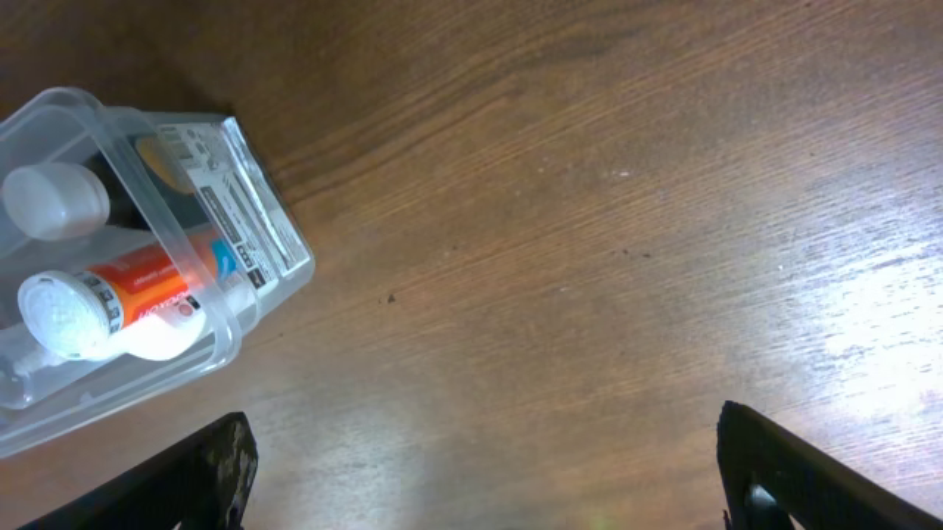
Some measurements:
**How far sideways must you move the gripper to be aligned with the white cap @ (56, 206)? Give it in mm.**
Left by 165 mm.

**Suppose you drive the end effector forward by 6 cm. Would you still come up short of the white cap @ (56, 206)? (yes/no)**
Yes.

